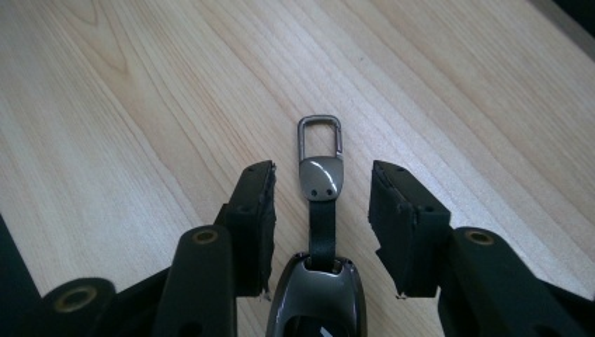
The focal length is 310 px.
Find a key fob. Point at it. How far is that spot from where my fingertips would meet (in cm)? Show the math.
Where the fingertips would meet: pixel (321, 186), depth ≈ 11.2 cm
Key fob: pixel (319, 302), depth ≈ 12.1 cm
Ahead = object depth - fingertip depth = 12.1 - 11.2 = 0.9 cm
Right of the fingertips ≈ 0.0 cm
Down from the fingertips ≈ 4.7 cm
Total distance = √(ahead² + right² + down²) = √(0.9² + 0.0² + 4.7²) = 4.8 cm
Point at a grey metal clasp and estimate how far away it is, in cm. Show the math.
Position in the image: (320, 167)
Edges: (300, 158), (342, 157)
Span in pixels = √((342 - 300)² + (158 - 157)²) = 42 px
Actual span ≈ 2.0 cm
Distance = focal length · actual span / span in pixels = 310 · 2.0 / 42 = 14.8 cm
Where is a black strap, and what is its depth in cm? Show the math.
Position in the image: (323, 240)
Edges: (322, 202), (322, 270)
Span in pixels = 270 - 202 = 68 px
Actual span ≈ 2.9 cm
Distance = focal length · actual span / span in pixels = 310 · 2.9 / 68 = 13.2 cm
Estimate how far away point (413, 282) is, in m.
0.07
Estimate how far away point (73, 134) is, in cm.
16.8
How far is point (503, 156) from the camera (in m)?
0.14
